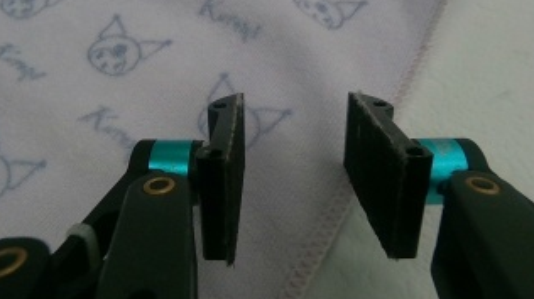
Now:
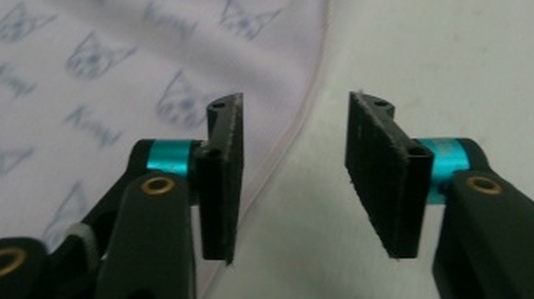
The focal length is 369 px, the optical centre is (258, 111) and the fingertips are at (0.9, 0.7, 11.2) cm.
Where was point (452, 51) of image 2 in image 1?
out of view
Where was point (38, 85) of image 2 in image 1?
[53, 74]
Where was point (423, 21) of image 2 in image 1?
[510, 1]
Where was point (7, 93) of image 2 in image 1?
[17, 81]
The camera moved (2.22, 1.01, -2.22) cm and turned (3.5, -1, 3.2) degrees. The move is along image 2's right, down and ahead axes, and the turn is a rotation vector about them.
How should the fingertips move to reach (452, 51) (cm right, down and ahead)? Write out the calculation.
Same point in image 1: out of view, so can't triangulate
Depth ≈ 15.7 cm
Right of the camera = (x - centre x) * depth / focal length = (452 - 258) * 15.7 / 369 = 8.3 cm
Down from the camera = (y - centre y) * depth / focal length = (51 - 111) * 15.7 / 369 = -2.6 cm
From the fingertips = (right, down, depth) - fingertips = (8.3, -2.6, 15.7) - (0.9, 0.7, 11.2) = (7.4, -3.3, 4.5) cm
Between the fingers? no
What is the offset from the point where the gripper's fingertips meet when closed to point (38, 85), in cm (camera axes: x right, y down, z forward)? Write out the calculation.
Same point in image 1: (53, 74)
Lens distortion: small
With the camera's turn undone = (53, 74) rotated by (-3.5, 1, -3.2) degrees = (61, 108)
Disparity in x = 61 - 38 = 23 px
Pixels from centre = 61 - 258 = -197 px
Depth = (focal length * move right - pixels from centre * move ahead) / disparity = (369 * 2.22 - (-197) * (-2.22)) / 23 = (819.18 - 437.34) / 23 = 381.84 / 23 = 16.6 cm
Right of the camera = (x - centre x) * depth / focal length = (38 - 258) * 16.6 / 369 = -9.9 cm
Down from the camera = (y - centre y) * depth / focal length = (85 - 111) * 16.6 / 369 = -1.2 cm
From the fingertips = (right, down, depth) - fingertips = (-9.9, -1.2, 16.6) - (0.9, 0.7, 11.2) = (-10.8, -1.9, 5.4) cm
Between the fingers? no
